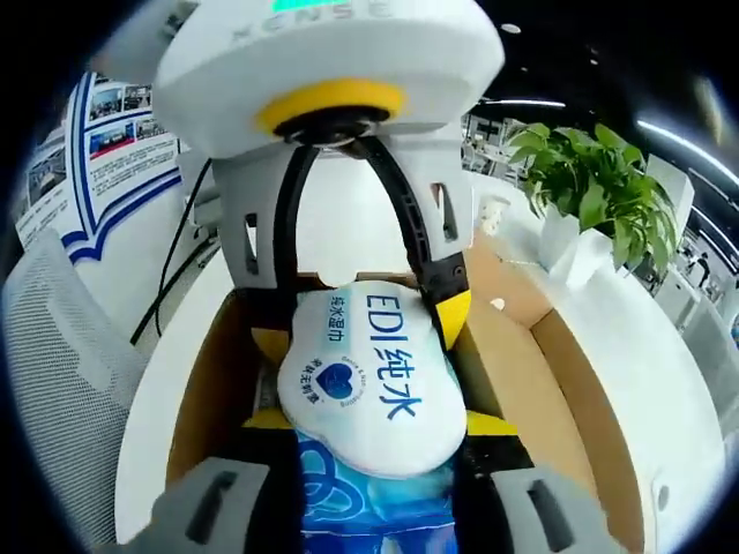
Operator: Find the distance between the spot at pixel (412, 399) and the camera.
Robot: 8.3 centimetres
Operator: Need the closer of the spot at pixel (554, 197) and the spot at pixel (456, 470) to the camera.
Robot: The spot at pixel (456, 470)
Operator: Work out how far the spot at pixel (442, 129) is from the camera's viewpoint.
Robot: 7.0 centimetres
